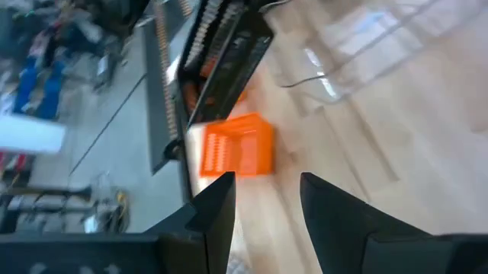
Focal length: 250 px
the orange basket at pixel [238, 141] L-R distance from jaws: 2.8 cm to the left
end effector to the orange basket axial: 39.2 cm
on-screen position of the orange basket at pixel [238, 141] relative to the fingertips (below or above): above
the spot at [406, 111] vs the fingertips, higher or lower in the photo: higher
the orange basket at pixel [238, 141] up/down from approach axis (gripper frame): 12.8 cm down
